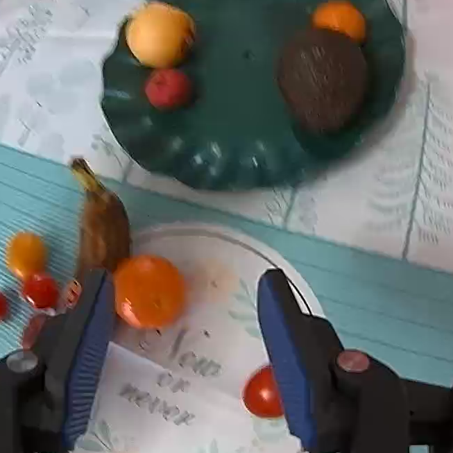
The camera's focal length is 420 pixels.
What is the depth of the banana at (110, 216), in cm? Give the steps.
Actual span: about 3.1 cm
Edges: (80, 218), (127, 216)
Span in the image = sqrt((127 - 80)^2 + (218 - 216)^2) = 47 px
Distance from the camera = focal length * actual span / span in the image = 420 * 3.1 / 47 = 27.7 cm
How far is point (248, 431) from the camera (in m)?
0.217
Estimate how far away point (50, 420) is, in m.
0.066
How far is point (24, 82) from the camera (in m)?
0.427
